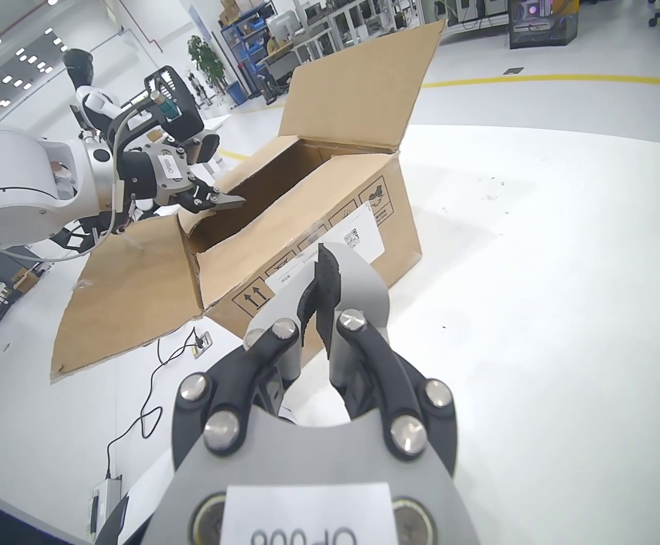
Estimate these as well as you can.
depth to the point at (457, 346) (m): 0.255
the box located at (309, 227) depth estimate (m): 0.227
the point at (250, 143) depth (from camera) (m): 3.360
depth at the point at (496, 173) (m): 0.374
